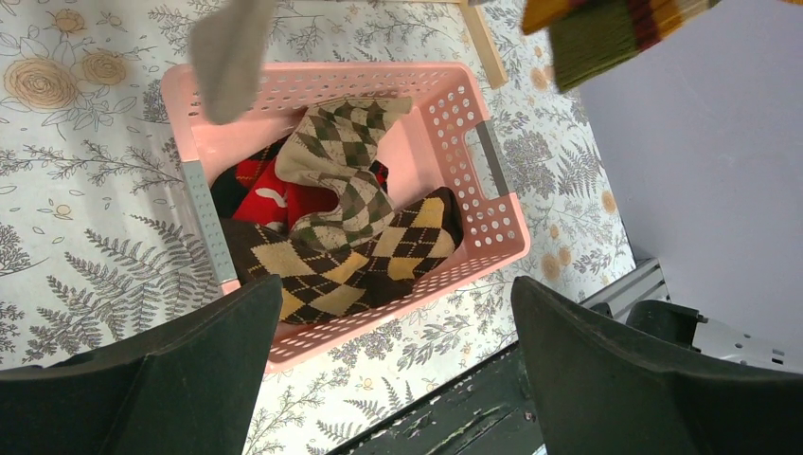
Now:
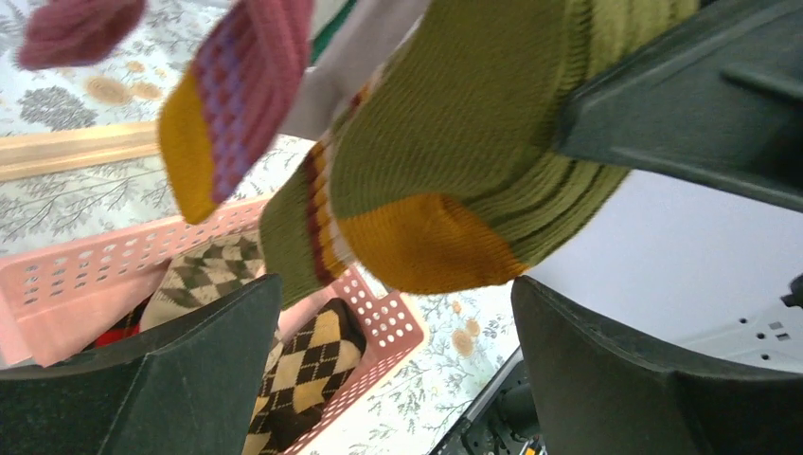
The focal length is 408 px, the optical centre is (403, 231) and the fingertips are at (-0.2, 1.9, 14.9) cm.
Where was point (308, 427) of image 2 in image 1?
[399, 296]
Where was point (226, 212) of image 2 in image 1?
[367, 71]
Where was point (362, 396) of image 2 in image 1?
[455, 283]
